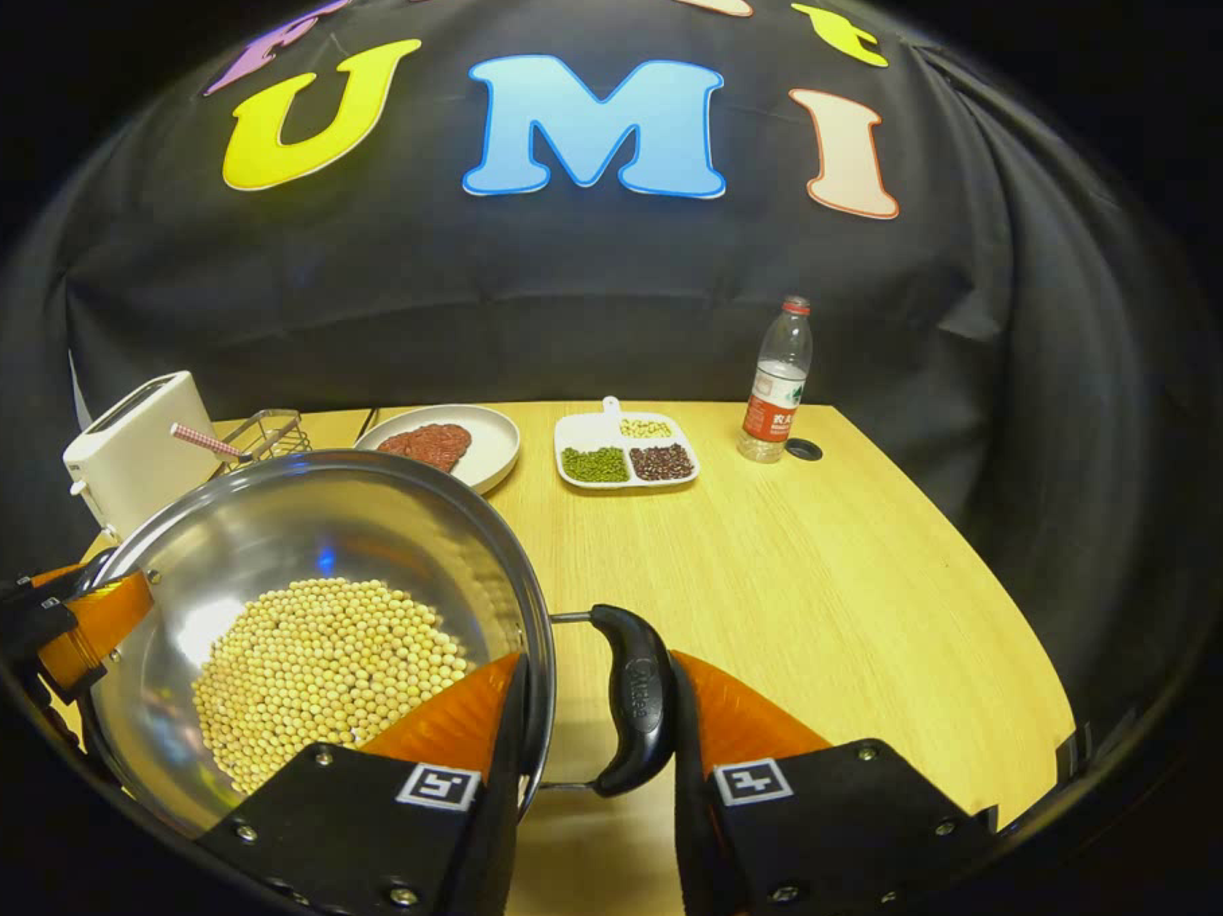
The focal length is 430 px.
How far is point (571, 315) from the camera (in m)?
0.57
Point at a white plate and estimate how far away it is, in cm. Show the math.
Pixel: (587, 432)
Edge pixels: (554, 442), (688, 442)
Size in pixels = 688 - 554 = 134 px
True size ≈ 16.4 cm
Depth = focal length * true size / size in pixels = 430 * 16.4 / 134 = 52.6 cm
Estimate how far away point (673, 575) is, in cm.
36.3
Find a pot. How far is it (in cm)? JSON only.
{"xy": [359, 515], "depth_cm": 21.9}
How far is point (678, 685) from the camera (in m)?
0.11
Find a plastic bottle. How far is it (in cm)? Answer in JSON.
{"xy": [783, 354], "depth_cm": 43.3}
